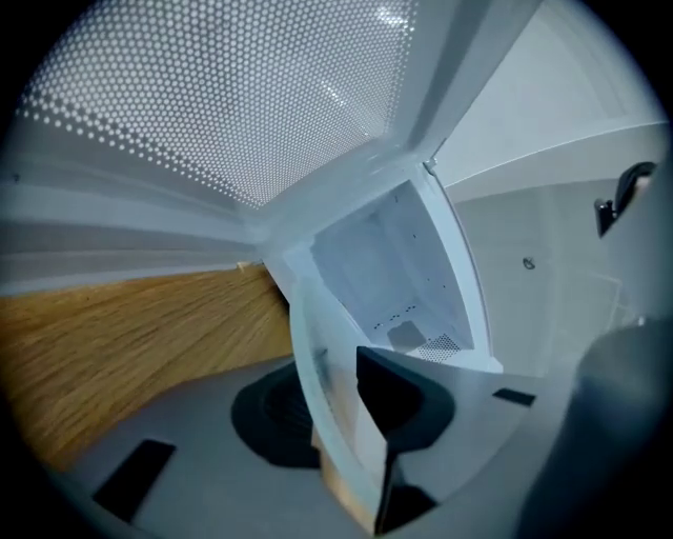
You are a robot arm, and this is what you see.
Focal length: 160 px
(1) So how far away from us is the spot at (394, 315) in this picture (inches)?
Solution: 16.8 in
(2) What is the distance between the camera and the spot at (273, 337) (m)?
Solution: 0.161 m
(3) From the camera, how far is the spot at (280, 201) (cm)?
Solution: 10.9 cm
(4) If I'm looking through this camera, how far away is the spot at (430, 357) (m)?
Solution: 0.235 m
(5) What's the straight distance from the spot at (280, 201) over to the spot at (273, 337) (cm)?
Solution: 13.9 cm
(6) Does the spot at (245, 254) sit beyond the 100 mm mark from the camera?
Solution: yes
